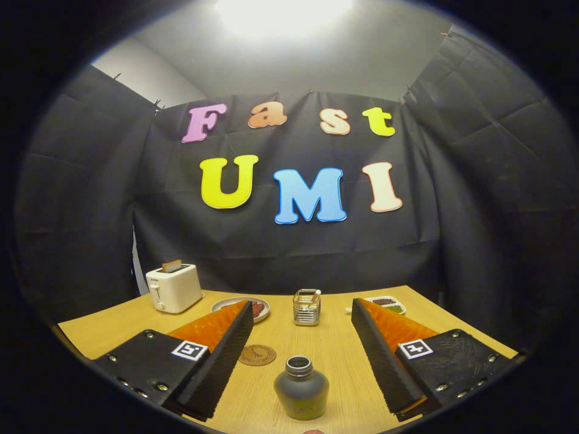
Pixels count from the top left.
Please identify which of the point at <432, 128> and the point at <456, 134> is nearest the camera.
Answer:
I'd say the point at <456, 134>.
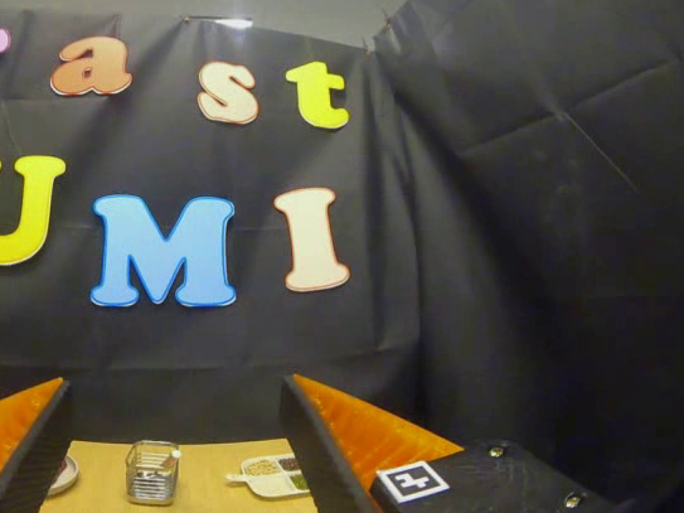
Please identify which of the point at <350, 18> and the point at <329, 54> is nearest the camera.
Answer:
I'd say the point at <329, 54>.
